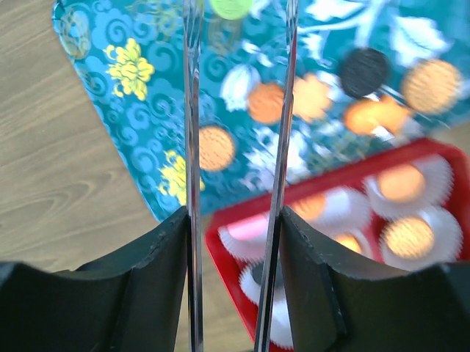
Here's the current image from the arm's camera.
At a 0.07 m opening, is the round orange cookie narrow enough for the gripper fingers? Answer: Yes.
Compared with the round orange cookie, which side is the teal tray at 95,81 on in the image, left or right? Answer: Left.
On screen, must the round orange cookie move down or up to reach the teal tray at 95,81? Answer: Up.
